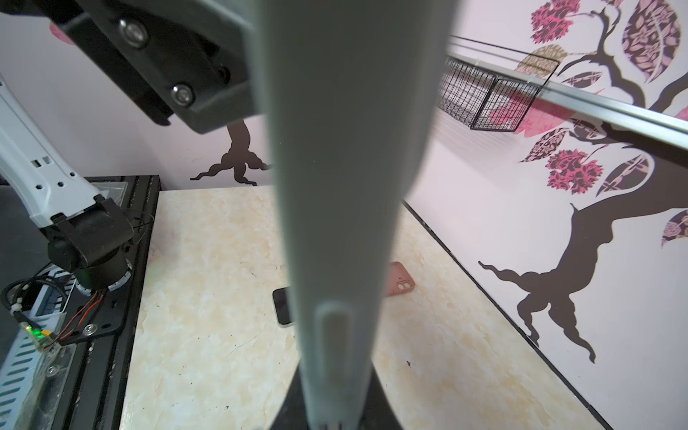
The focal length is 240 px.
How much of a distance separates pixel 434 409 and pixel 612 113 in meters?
0.533

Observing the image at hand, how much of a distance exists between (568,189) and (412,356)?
43.8 cm

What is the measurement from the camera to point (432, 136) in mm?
756

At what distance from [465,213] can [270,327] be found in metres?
0.573

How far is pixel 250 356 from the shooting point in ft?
1.241

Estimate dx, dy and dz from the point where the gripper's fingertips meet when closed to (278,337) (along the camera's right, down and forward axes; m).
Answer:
(-0.092, 0.161, 0.314)

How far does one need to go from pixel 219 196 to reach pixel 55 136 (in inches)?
13.83

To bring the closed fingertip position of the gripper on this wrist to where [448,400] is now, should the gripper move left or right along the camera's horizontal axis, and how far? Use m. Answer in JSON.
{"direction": "right", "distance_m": 0.188}

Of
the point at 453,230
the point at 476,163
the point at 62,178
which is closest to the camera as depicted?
the point at 62,178

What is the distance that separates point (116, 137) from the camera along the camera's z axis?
1.894 ft

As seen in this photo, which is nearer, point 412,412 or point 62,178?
point 62,178

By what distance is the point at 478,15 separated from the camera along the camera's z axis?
1.971 ft

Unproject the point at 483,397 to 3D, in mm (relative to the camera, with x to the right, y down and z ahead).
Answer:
(255, 309, 411)

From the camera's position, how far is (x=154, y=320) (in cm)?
38.6

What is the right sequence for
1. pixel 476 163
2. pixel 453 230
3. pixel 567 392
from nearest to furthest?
pixel 567 392
pixel 476 163
pixel 453 230

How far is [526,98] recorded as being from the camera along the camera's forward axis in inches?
20.02

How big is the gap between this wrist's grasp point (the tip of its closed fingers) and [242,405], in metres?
0.339

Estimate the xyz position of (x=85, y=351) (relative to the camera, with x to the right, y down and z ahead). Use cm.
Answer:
(-34.8, 19.4, 33.7)

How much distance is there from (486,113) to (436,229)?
334mm

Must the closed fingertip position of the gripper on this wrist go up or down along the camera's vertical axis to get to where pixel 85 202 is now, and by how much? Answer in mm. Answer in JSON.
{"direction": "up", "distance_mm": 52}

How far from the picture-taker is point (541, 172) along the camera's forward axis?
1.708 feet

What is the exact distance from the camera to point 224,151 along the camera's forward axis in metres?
0.698

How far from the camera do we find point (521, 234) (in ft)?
1.838

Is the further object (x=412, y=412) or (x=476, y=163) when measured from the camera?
(x=476, y=163)

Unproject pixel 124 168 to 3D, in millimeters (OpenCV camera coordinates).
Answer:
(-541, -86, 621)

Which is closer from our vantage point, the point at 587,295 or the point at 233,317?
the point at 233,317

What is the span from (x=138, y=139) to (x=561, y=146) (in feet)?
3.126
